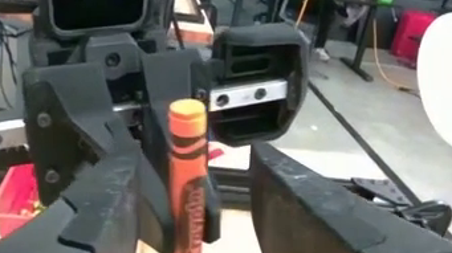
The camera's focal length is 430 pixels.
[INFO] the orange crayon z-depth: 102 millimeters
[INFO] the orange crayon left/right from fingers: Left 5 millimeters
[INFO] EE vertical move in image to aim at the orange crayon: Up
